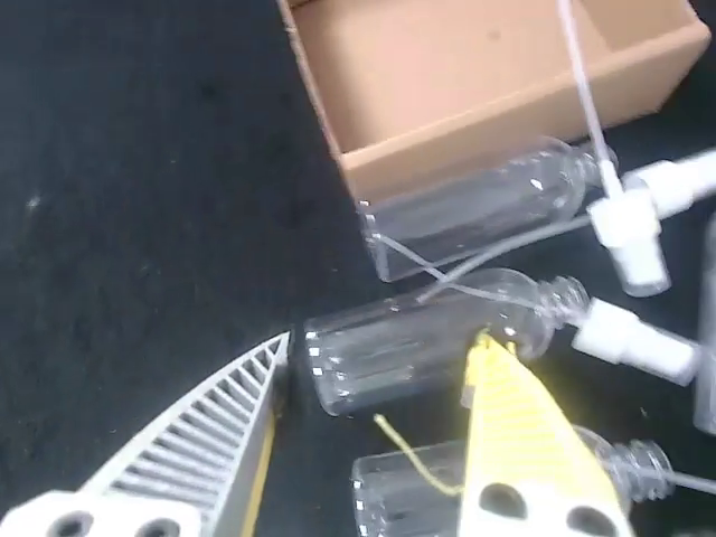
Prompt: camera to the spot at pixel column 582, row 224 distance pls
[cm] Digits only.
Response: 23.8

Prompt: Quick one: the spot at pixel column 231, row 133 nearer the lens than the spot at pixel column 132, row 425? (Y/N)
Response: N

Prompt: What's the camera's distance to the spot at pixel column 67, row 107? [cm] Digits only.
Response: 33.3

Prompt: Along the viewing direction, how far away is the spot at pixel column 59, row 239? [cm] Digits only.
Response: 29.9

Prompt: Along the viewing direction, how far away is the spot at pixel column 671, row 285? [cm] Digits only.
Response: 22.3

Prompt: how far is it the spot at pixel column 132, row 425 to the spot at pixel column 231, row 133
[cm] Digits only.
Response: 16.8

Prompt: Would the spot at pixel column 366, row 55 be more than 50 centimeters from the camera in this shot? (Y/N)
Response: N

